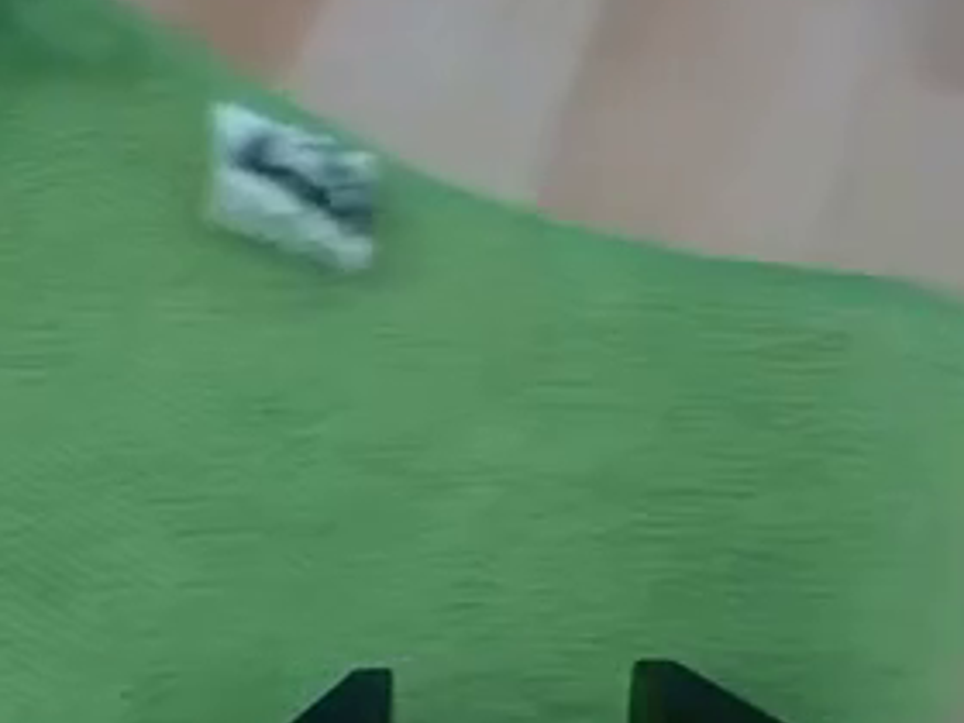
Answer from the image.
**Question:** For a robot that picked up the small white tag, which way would it carry it to reach the lime green towel located at column 105, row 473, left or right in the frame?
**Answer:** Left.

**Question:** Toward the small white tag in the image: is the lime green towel located at column 105, row 473 moved up or down?
**Answer:** Up.

**Question:** Suppose the fingers open to 2 inches. Is the small white tag narrow enough to slip between them? Answer yes or no.
**Answer:** Yes.

